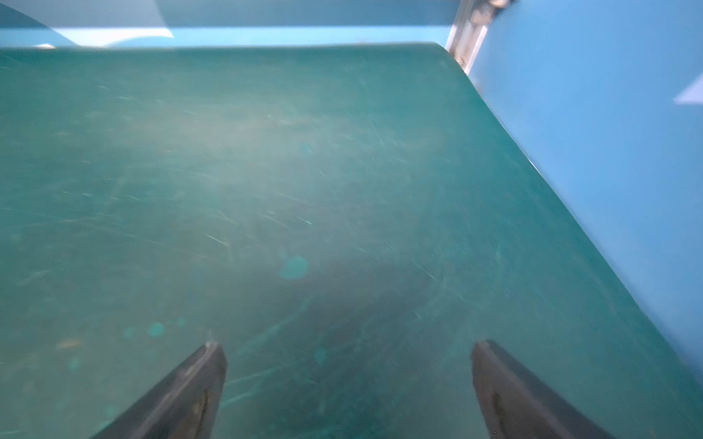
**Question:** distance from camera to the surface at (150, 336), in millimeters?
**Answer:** 155 millimeters.

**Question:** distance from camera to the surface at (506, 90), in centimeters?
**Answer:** 35.8 centimeters.

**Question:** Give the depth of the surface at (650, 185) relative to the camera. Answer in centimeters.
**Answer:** 22.9 centimeters.

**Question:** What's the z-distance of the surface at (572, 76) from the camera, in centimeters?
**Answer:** 28.0 centimeters.

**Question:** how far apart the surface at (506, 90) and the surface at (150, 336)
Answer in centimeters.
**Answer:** 44.7 centimeters.

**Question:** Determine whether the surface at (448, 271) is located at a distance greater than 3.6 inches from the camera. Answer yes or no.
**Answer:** Yes.

